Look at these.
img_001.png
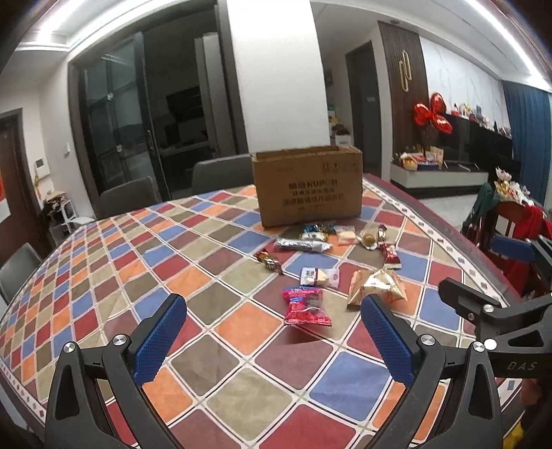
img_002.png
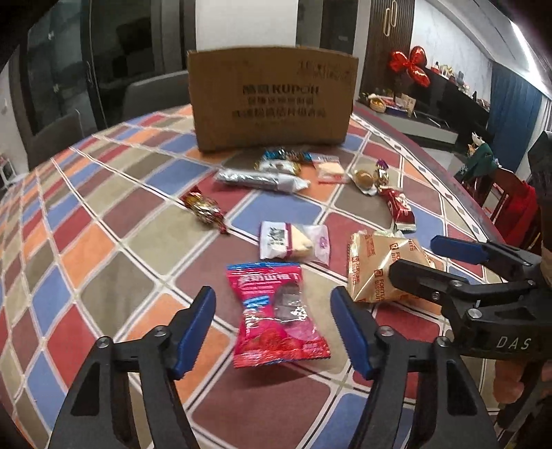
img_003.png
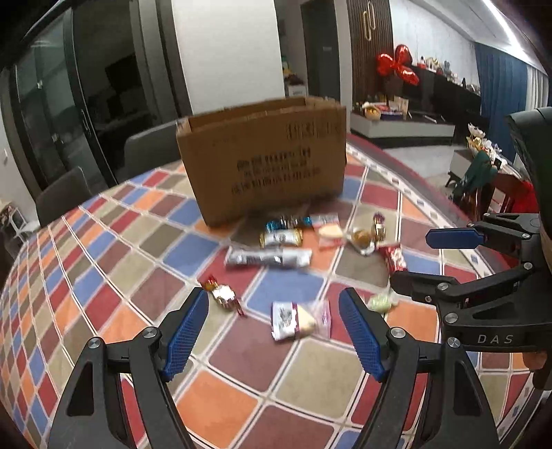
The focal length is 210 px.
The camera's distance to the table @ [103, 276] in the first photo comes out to 383 mm.
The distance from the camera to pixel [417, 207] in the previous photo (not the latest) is 225 mm.
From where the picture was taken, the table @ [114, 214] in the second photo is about 201 mm away.
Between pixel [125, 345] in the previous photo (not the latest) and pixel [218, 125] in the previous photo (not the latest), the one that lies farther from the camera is pixel [218, 125] in the previous photo (not the latest).
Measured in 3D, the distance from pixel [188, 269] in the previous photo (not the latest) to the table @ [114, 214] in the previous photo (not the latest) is 137 mm.
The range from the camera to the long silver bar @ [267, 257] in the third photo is 253 mm.
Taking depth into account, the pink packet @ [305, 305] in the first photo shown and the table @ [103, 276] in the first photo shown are 465 mm apart.
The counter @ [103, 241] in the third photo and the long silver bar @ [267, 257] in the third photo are 353 mm apart.
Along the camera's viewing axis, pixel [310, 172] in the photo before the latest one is 256 mm out.
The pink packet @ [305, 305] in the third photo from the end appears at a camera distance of 251 mm.
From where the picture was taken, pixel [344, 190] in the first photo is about 430 mm away.
